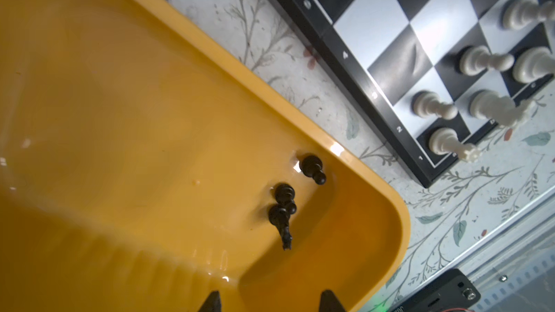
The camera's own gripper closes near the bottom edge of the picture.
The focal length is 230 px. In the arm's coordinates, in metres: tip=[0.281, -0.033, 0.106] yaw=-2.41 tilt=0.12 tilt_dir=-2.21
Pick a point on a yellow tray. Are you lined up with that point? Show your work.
Yellow tray: at (80, 143)
Spot straight below the gripper: (253, 187)
Gap right in the image ≈ -0.107 m
Gap up in the image ≈ 0.038 m
Image right, in the arm's axes = (cos(yaw), sin(yaw)) = (cos(-2.41), sin(-2.41)) = (-0.744, -0.668)
Image up, in the arm's axes = (-sin(yaw), cos(yaw)) = (0.668, -0.744)
Move = gap right * image right + gap up * image up = -0.107 * (-0.744, -0.668) + 0.038 * (0.668, -0.744) = (0.105, 0.043) m
Target = tip + move = (0.281, -0.033) + (0.105, 0.043) = (0.386, 0.010) m
Length of the move = sqrt(0.105^2 + 0.043^2) = 0.113 m
Lined up (within 0.02 m)? 0.113 >= 0.02, so no
